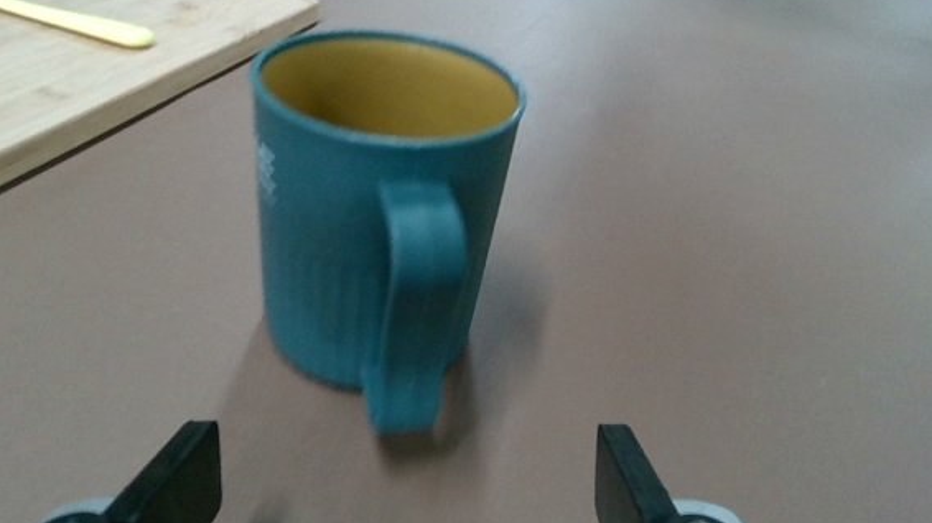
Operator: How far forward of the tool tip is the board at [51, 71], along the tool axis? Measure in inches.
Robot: 7.0 in
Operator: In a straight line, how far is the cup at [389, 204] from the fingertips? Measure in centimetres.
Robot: 6.1 cm
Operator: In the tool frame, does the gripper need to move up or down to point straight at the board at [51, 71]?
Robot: up
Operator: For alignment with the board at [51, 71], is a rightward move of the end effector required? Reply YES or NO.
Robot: NO
